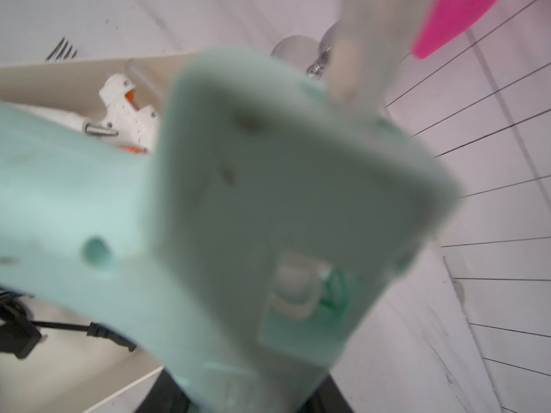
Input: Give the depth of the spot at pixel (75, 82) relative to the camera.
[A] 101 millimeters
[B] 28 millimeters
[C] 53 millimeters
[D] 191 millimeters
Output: D
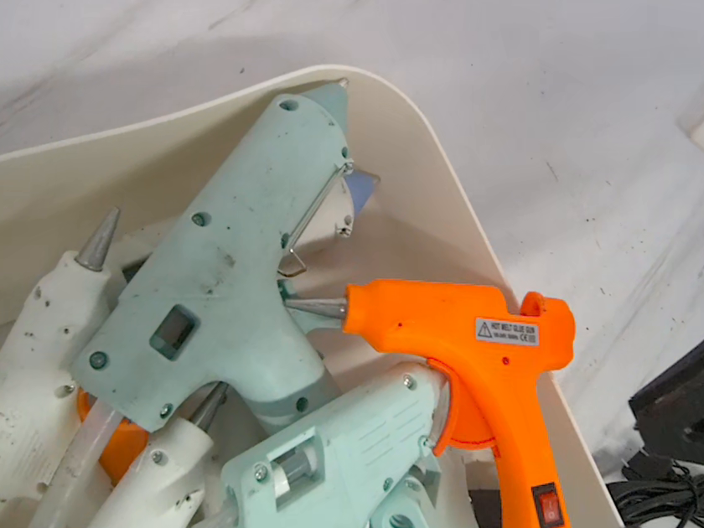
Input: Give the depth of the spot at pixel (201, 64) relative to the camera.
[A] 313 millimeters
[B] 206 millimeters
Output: A
